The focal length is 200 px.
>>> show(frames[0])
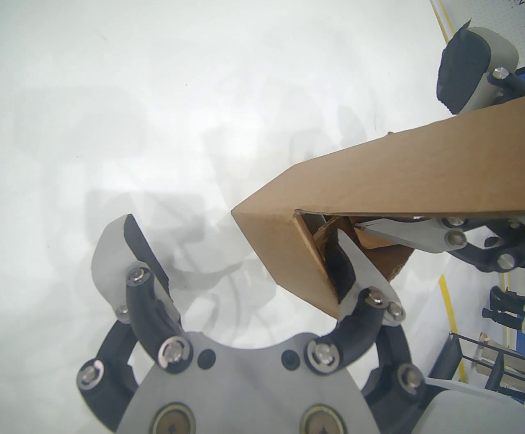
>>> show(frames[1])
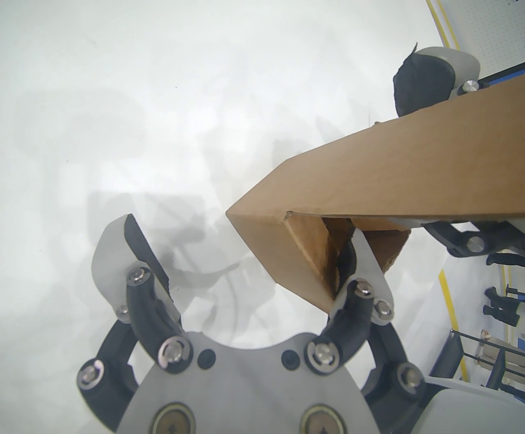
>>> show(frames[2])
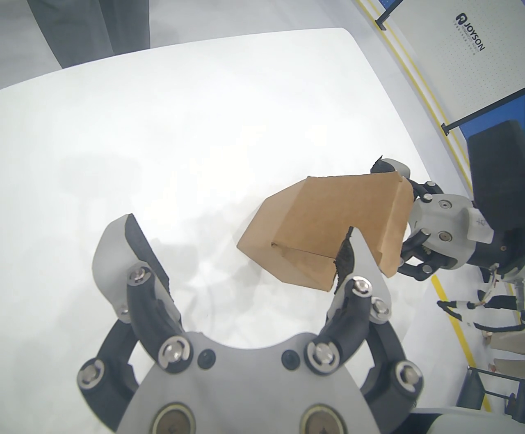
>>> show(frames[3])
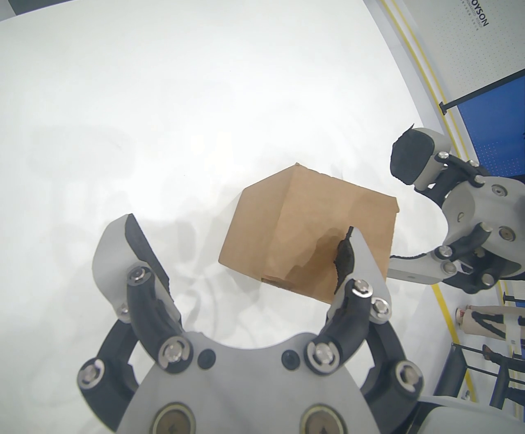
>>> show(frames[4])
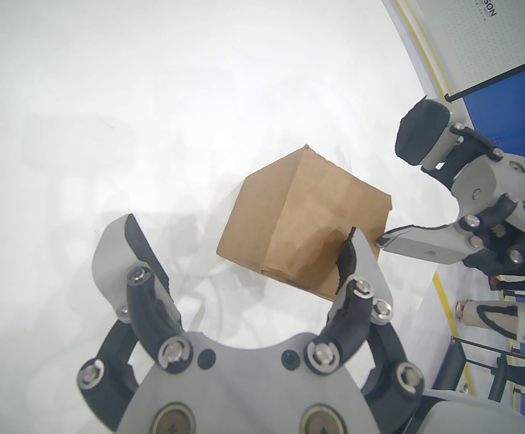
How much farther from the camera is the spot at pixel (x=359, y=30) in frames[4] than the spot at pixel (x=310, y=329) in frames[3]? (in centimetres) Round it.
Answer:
7cm
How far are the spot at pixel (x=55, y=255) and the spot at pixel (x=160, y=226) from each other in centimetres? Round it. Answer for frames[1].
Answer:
6cm
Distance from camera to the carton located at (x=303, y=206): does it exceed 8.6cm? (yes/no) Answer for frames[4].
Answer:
Yes
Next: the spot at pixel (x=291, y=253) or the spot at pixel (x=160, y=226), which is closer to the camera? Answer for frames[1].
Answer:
The spot at pixel (x=291, y=253)
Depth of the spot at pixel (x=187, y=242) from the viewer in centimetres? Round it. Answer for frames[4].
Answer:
16cm
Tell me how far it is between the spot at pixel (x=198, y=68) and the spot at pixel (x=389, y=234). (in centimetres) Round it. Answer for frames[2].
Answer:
29cm
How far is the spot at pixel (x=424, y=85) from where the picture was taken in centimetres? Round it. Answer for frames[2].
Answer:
208cm
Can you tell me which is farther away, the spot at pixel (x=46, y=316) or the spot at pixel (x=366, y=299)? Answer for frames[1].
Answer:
The spot at pixel (x=46, y=316)
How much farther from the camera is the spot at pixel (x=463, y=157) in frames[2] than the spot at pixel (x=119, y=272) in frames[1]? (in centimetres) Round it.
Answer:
209cm
